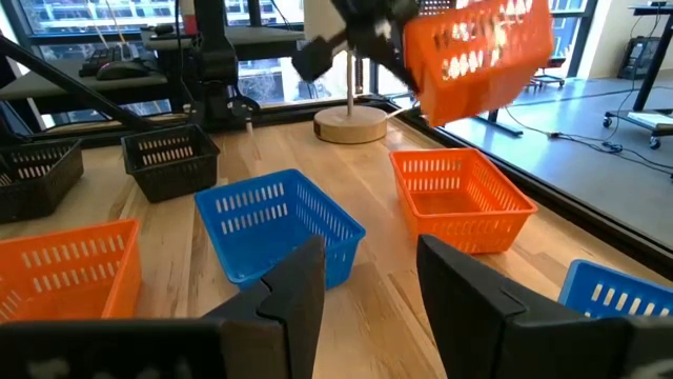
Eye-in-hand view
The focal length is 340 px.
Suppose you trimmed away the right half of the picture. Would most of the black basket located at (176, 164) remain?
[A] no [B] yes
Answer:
B
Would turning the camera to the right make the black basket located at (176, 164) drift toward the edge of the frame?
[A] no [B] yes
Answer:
B
